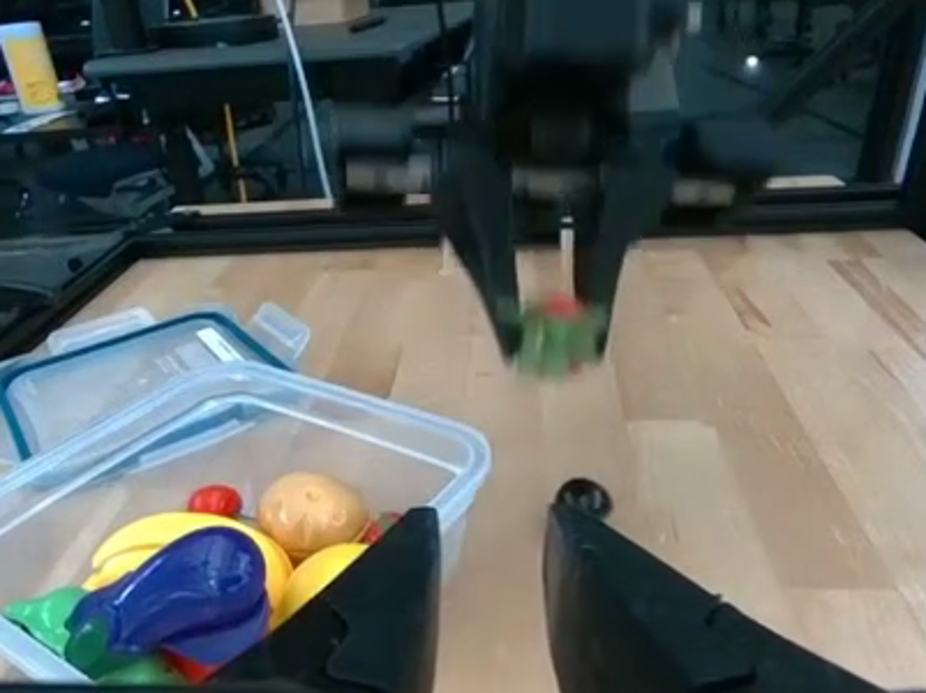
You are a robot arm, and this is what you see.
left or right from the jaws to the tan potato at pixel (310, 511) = left
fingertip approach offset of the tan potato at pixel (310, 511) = 19.0 cm
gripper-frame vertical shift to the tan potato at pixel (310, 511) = 9.3 cm down
